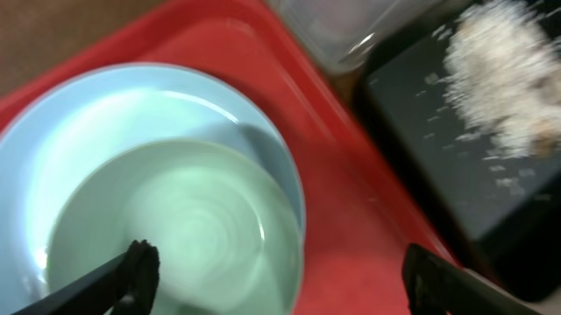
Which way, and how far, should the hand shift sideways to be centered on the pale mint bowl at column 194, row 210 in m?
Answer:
left 0.055
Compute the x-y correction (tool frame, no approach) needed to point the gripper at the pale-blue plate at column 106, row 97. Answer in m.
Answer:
left 0.108 / up 0.029
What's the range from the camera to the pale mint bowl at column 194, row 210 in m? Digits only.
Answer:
0.182
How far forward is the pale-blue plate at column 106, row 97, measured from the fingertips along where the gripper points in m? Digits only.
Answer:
0.104
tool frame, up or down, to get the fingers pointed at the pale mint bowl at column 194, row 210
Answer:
down
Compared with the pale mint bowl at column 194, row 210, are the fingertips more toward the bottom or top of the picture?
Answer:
bottom
